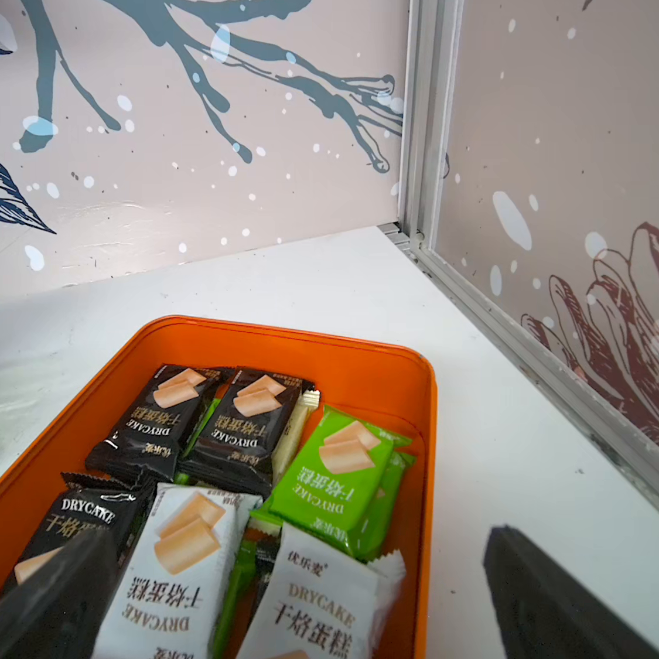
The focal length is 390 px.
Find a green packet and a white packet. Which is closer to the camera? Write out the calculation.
Green packet: pixel (326, 491), depth ≈ 18.8 cm
White packet: pixel (322, 613), depth ≈ 14.8 cm
Compare the depths: 14.8 < 18.8
Closer: white packet
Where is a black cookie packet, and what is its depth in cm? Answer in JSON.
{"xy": [100, 503], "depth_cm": 19.4}
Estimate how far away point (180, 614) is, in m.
0.155
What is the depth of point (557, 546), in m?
0.194
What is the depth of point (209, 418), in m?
0.227
